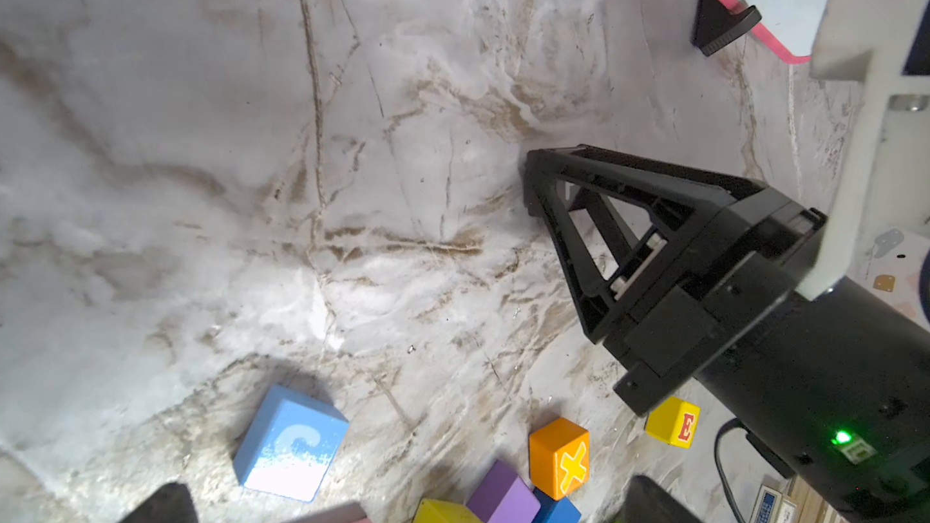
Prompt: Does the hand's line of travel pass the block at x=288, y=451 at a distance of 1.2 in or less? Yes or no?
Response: no

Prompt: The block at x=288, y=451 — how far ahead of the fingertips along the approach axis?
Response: 44 mm.

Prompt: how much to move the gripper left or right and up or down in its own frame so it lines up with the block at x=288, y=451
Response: Left by 42 mm, then down by 39 mm.

